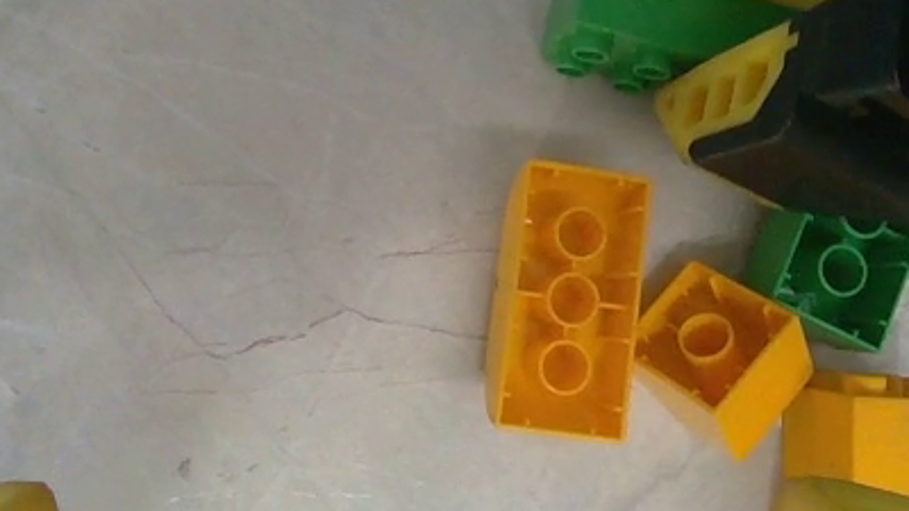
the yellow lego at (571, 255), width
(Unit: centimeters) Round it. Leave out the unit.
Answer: 3
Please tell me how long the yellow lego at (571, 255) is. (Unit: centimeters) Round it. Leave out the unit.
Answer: 6
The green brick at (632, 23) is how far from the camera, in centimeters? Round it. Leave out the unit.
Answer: 21
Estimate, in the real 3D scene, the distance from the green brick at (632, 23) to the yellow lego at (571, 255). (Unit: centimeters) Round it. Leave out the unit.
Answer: 6
